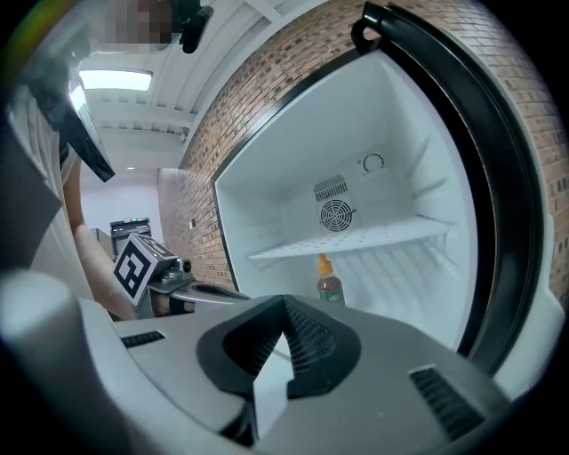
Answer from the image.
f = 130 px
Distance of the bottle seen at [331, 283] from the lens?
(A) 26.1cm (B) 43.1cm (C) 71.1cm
A
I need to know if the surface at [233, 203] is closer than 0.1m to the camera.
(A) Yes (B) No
B
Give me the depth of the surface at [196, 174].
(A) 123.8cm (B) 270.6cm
A
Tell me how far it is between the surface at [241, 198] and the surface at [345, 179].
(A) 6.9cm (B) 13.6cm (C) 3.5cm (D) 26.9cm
D
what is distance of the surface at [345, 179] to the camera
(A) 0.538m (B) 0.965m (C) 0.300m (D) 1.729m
C
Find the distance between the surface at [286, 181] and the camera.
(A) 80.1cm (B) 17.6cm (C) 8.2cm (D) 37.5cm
D
